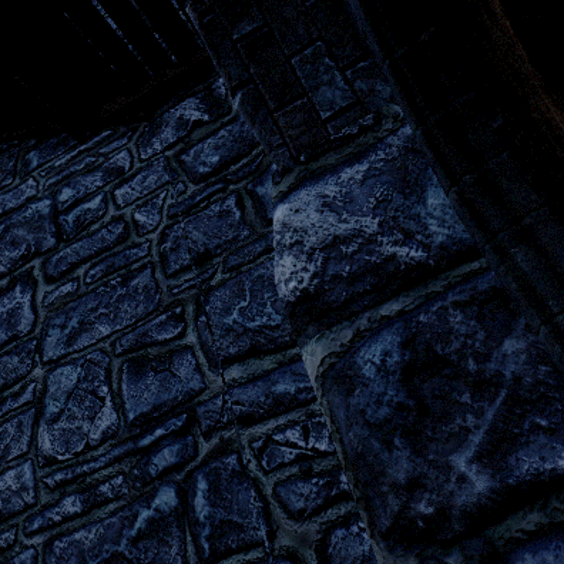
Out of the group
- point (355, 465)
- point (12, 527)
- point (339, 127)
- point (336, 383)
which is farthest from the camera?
point (12, 527)

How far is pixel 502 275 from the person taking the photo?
0.99m

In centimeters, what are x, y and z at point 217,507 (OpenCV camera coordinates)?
(-41, 146, 305)

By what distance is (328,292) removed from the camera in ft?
5.02

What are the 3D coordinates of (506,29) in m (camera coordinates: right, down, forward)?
(0.46, -0.52, 0.88)

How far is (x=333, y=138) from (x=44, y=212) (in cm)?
423

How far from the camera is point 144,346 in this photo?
3.80m

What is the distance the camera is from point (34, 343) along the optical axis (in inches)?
169

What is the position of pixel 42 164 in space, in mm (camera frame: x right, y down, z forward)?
(-2719, -1359, 5414)

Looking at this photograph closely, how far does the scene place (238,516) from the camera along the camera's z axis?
2.97 metres

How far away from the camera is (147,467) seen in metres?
3.37

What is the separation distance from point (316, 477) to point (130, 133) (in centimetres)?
401

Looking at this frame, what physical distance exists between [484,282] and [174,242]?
3.22 m

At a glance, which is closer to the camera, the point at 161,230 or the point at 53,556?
the point at 53,556

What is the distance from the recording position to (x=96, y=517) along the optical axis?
11.1 ft

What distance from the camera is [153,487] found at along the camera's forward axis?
329 cm

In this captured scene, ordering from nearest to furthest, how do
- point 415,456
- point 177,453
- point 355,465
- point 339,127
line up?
point 415,456 → point 355,465 → point 339,127 → point 177,453

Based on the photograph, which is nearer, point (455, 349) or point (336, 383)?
point (455, 349)

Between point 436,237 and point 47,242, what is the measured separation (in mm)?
4413

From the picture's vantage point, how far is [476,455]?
117 centimetres

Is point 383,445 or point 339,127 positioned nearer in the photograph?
point 383,445

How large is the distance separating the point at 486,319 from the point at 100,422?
3.26 meters

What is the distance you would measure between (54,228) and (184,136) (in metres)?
1.64
